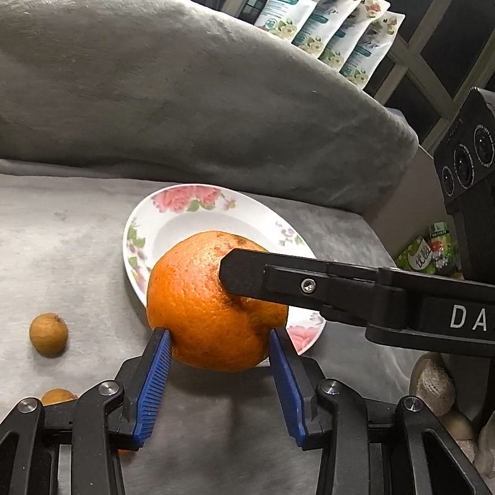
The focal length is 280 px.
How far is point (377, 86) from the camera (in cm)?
106.8
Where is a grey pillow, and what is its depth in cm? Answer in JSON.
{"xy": [116, 89], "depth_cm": 19.9}
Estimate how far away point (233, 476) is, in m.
0.136
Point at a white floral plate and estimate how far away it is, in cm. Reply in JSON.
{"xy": [180, 215], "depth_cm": 25.0}
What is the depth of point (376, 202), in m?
0.458
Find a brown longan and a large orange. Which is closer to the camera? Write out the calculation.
Brown longan: pixel (48, 335), depth ≈ 13.6 cm
Large orange: pixel (206, 305), depth ≈ 11.5 cm
Depths: 11.5 < 13.6
Closer: large orange
